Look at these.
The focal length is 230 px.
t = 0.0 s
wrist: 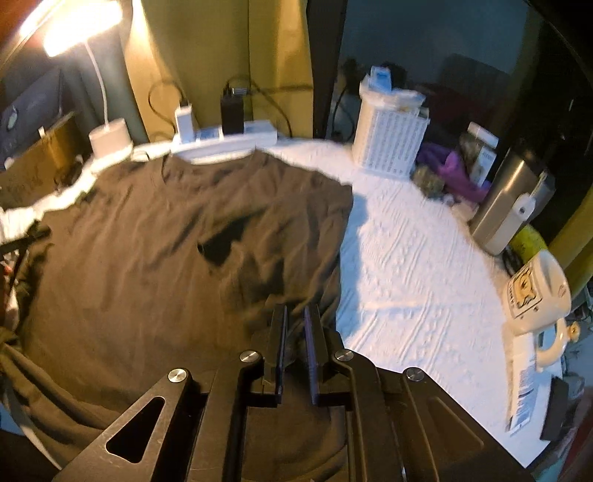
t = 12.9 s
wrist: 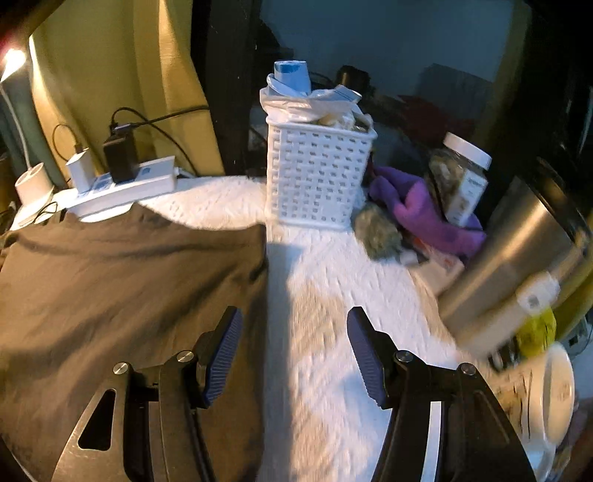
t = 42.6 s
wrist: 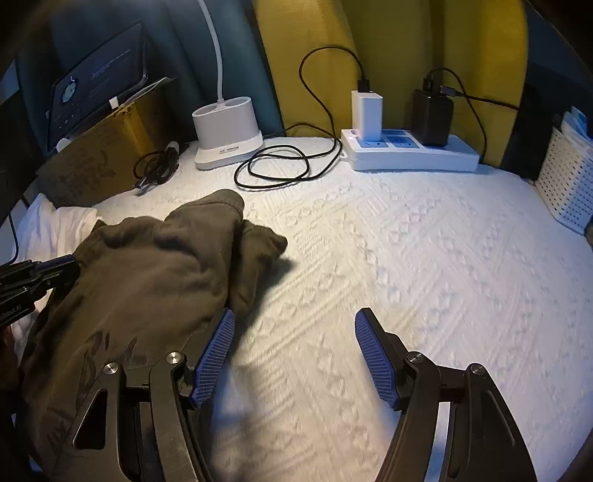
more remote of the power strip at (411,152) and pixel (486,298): the power strip at (411,152)
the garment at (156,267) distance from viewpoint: 144 mm
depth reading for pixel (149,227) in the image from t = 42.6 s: 184 mm
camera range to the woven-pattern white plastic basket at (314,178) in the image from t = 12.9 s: 205 mm
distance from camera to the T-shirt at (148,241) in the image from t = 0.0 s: 221 mm
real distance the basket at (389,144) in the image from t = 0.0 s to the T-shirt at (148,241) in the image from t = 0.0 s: 350 mm
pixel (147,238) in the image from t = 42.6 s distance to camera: 181 mm
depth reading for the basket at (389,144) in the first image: 294 mm
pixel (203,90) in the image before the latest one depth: 195 mm
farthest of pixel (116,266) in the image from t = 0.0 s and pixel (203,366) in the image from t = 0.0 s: pixel (116,266) in the image from t = 0.0 s
